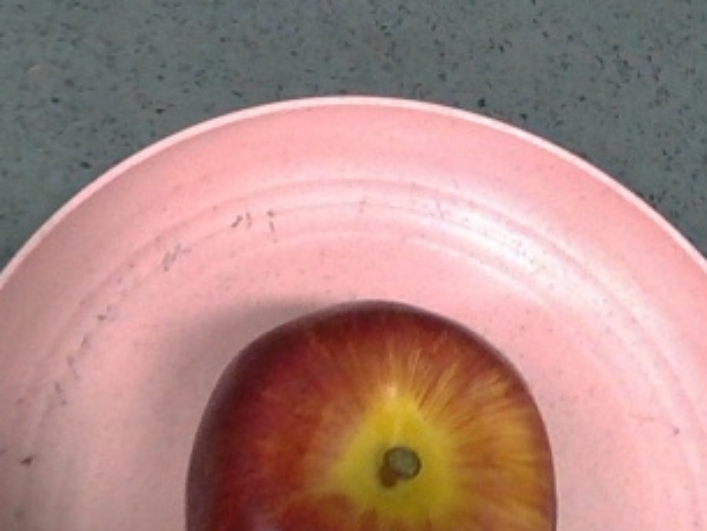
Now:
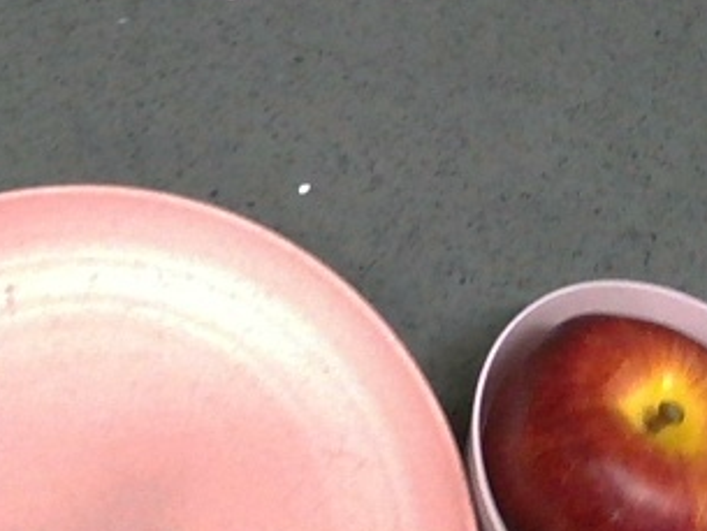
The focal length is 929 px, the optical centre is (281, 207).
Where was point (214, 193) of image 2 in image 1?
[482, 102]
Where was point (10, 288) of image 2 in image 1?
[272, 212]
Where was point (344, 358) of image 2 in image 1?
[660, 312]
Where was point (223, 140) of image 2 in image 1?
[487, 37]
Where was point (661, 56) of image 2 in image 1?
out of view
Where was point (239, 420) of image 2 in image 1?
[537, 378]
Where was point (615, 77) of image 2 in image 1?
out of view
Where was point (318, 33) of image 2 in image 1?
out of view
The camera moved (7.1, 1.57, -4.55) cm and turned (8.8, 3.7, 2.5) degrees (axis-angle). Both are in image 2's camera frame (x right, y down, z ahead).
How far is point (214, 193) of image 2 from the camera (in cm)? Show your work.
Match in image 1: (482, 102)
Lens distortion: small
Corrected for the turn = (482, 102) rotated by (-8.8, -3.7, -2.5) degrees = (417, 238)
Shift in x = 417 - 214 = 203 px
Pixels from centre = 417 - 281 = 136 px
Depth = (focal length * move right - pixels from centre * move ahead) / shift = (929 * 7.1 - 136 * (-4.55)) / 203 = (6595.9 - (-618.8)) / 203 = 7214.7 / 203 = 35.5 cm
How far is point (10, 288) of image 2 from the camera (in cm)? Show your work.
Match in image 1: (272, 212)
Lens distortion: small
Corrected for the turn = (272, 212) rotated by (-8.8, -3.7, -2.5) degrees = (215, 358)
Shift in x = 215 - 10 = 205 px
Pixels from centre = 215 - 281 = -66 px
Depth = (focal length * move right - pixels from centre * move ahead) / shift = (929 * 7.1 - (-66) * (-4.55)) / 205 = (6595.9 - 300.3) / 205 = 6295.6 / 205 = 30.7 cm
